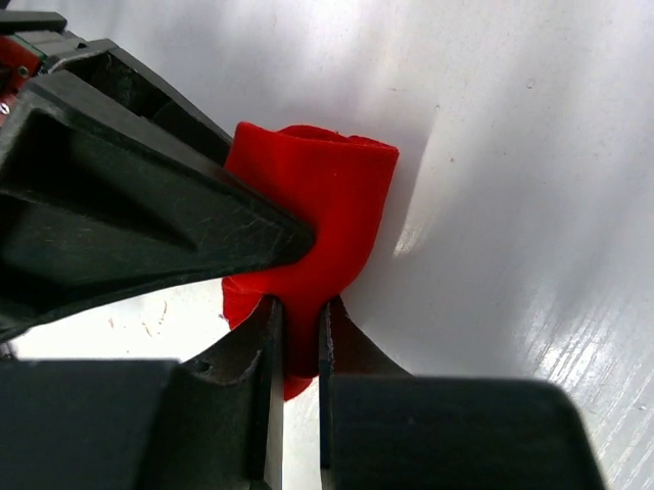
(1) Checking: how far is the point at column 245, row 199 from my camera right now? Tell me briefly.
Solution: Maybe 10.9 cm.
(2) What distance separates the point at column 476, row 94 from the point at column 487, row 265? Tell me briefly.
Solution: I get 5.7 cm.
(3) The point at column 524, row 332 is how far from the camera? Tell me briefly.
Solution: The camera is 13.2 cm from the point at column 524, row 332.
(4) the point at column 437, row 203 or the point at column 192, row 248 nearer to camera
Tell me briefly.
Solution: The point at column 192, row 248 is closer to the camera.
(5) Tell me the distance from the viewpoint to the point at column 487, row 265. Tell me briefly.
Solution: It's 13.5 cm away.
(6) What's the camera's distance to the point at column 476, row 94? Tell me briefly.
Solution: The point at column 476, row 94 sits about 13.0 cm away.
(7) Is the camera more than 20 cm away from the point at column 574, row 244? Reply YES or NO.
Solution: NO
(8) Measure the straight-line distance from the point at column 437, row 203 to the point at column 192, row 248. Tell me briefly.
Solution: My estimate is 8.3 cm.
